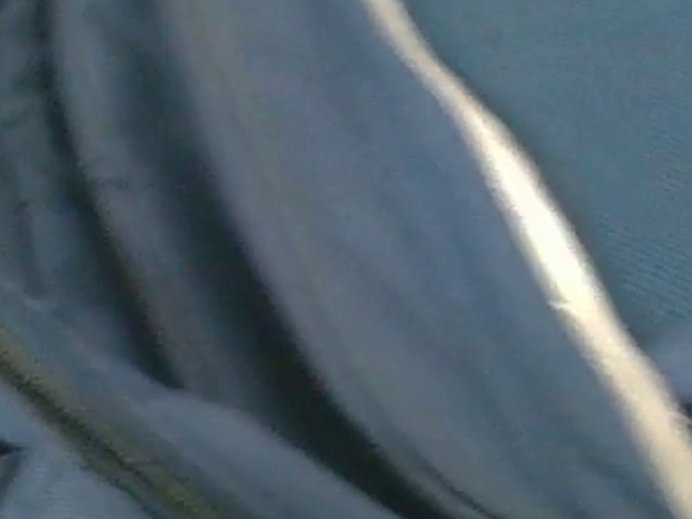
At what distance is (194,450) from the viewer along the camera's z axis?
0.477ft

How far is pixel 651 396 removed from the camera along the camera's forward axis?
18.7 cm

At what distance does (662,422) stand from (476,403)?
0.116 ft

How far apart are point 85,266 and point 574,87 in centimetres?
12.0

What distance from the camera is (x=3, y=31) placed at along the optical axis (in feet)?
0.741

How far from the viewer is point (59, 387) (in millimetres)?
142

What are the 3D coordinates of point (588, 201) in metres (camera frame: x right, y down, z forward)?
(0.051, -0.013, 0.207)

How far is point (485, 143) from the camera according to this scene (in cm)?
21.0

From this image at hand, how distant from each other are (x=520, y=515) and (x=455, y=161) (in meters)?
0.077

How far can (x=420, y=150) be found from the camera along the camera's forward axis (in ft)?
0.683

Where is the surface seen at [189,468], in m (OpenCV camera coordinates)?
(-0.025, 0.034, 0.146)

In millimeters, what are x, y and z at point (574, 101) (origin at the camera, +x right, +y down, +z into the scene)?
(52, -36, 220)

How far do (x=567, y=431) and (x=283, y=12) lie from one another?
0.384ft

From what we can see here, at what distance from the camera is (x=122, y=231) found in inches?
7.88

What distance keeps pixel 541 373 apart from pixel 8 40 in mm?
151

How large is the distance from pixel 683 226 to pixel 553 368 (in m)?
0.044

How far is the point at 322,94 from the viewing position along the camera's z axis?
21.4 centimetres

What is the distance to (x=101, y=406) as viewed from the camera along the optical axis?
14.2 cm
